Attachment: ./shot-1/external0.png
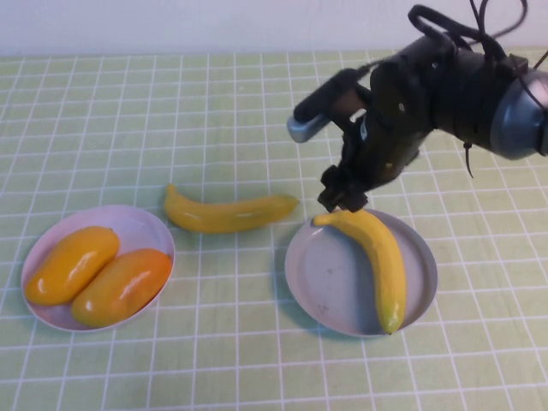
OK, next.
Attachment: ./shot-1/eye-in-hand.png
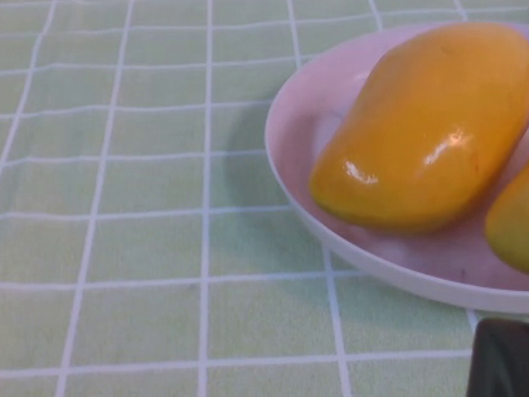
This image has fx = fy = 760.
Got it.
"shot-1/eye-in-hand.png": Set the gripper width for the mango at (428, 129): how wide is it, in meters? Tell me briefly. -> I'd put it at 0.064 m.
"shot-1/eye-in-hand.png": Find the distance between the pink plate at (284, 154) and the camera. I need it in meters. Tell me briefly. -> Estimated at 0.336 m.
